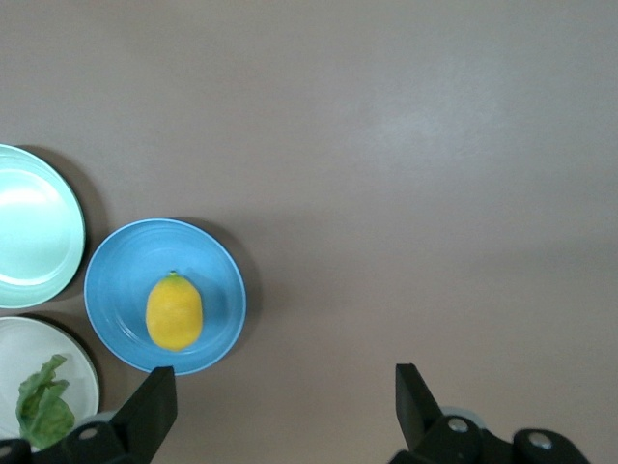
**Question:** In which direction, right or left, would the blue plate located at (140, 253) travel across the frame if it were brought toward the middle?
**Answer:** Right.

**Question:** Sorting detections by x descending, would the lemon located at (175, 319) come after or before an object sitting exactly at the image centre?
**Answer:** After.

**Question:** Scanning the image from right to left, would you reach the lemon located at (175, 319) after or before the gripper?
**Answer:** After.

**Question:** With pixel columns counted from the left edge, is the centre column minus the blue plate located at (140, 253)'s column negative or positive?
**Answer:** Positive.

